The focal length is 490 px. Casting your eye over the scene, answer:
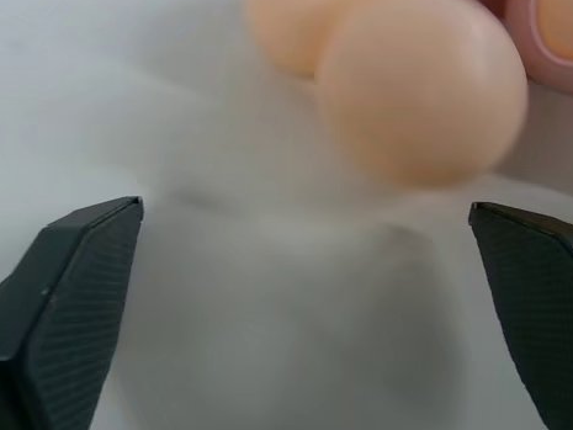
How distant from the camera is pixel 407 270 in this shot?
0.369 ft

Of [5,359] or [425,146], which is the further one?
[425,146]

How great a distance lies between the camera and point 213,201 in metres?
0.117

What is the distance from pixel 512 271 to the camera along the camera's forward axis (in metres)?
0.087

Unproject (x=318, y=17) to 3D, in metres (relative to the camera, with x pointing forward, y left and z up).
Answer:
(0.105, -0.007, 0.044)

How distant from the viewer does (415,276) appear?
0.112 metres

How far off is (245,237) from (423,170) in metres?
0.042

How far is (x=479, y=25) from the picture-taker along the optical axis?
0.284ft

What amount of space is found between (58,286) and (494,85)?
8.0 cm

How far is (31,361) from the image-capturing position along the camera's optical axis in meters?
0.058

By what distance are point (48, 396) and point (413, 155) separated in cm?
7.2

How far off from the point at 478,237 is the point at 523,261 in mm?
15

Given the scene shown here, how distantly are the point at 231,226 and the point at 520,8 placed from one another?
8.9 centimetres

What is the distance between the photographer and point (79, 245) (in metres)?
0.070

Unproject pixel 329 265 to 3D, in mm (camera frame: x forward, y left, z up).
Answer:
(111, -10, -11)

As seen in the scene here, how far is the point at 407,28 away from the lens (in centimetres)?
8.6

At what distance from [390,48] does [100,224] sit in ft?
0.193

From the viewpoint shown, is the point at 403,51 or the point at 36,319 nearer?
the point at 36,319

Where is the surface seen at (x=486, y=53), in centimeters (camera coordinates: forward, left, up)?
(8.6, -3.6, 2.9)

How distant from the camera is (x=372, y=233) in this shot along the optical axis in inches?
4.55
